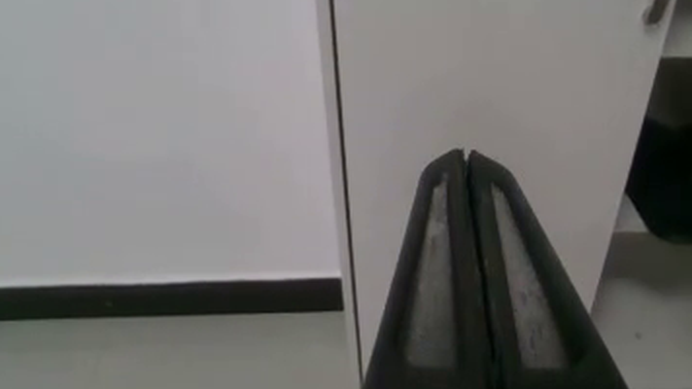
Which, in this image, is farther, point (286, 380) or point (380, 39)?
point (286, 380)

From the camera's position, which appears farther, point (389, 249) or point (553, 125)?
point (389, 249)

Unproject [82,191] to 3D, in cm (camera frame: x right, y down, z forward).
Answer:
(-35.0, -0.4, 89.7)

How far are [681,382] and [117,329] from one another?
814mm

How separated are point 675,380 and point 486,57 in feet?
1.722

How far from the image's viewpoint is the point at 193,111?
811 millimetres

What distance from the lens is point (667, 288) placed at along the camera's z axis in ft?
2.755

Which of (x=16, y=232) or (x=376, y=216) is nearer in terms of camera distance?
(x=376, y=216)

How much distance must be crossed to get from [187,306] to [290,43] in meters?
0.477

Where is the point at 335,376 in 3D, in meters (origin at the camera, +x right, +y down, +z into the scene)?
(-0.014, 0.265, 0.937)

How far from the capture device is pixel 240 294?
1003mm

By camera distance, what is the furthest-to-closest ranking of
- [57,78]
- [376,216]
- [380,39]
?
[57,78] → [376,216] → [380,39]

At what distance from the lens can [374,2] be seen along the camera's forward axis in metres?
0.422

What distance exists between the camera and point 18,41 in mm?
761

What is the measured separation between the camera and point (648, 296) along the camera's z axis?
0.834 meters

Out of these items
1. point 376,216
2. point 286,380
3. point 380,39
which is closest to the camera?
point 380,39

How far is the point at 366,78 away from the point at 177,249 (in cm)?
58.9

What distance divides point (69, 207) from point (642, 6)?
30.49 inches

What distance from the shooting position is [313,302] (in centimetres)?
100.8

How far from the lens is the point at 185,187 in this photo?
888 mm

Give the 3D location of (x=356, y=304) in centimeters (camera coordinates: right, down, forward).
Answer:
(1.1, 10.4, 61.1)

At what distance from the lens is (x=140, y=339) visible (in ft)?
3.325

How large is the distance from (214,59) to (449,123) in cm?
37.8
